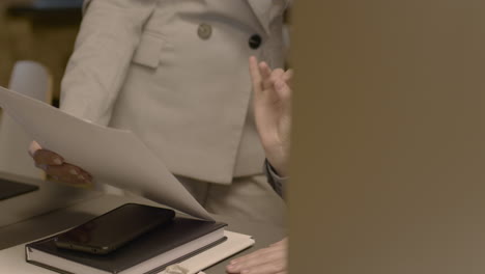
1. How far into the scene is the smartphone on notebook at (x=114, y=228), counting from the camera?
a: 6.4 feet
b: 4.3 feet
b
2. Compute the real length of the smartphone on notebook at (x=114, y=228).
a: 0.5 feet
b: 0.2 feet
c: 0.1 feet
a
